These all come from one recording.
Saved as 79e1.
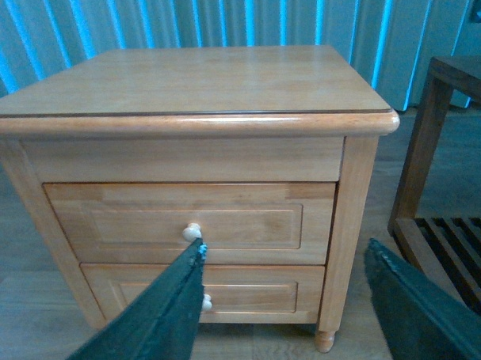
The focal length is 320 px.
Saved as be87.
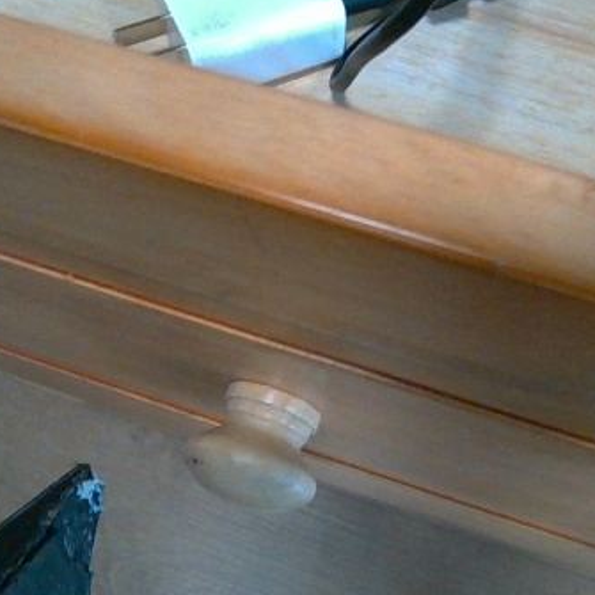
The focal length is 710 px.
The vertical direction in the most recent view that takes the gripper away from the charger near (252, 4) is down.
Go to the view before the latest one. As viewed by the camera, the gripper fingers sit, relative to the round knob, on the right.
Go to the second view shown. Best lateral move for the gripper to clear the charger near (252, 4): right.
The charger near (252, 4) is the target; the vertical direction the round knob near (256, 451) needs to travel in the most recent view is up.
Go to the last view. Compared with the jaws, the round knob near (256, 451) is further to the left in the image.
